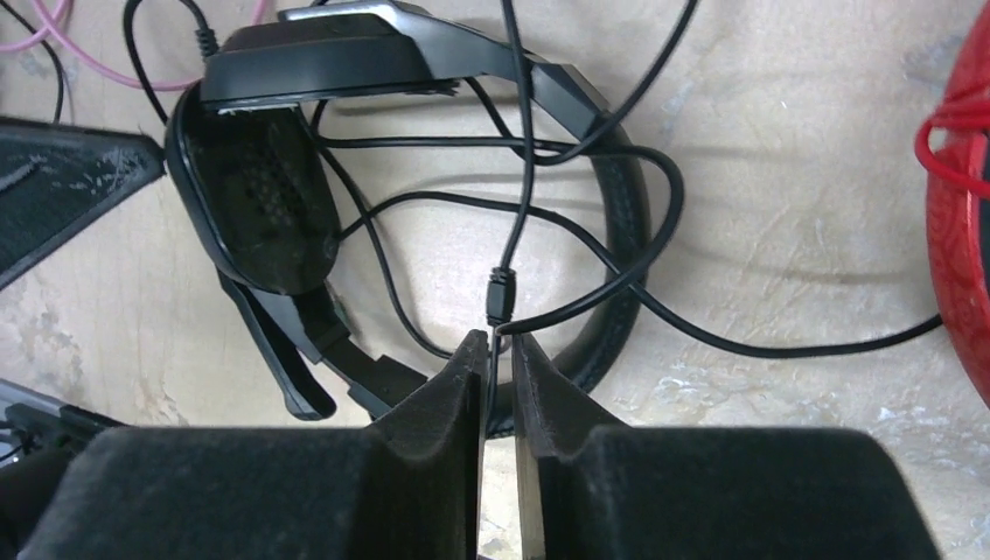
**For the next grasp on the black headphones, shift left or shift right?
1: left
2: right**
1

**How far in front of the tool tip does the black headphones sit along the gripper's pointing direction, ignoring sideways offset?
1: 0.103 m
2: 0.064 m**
2

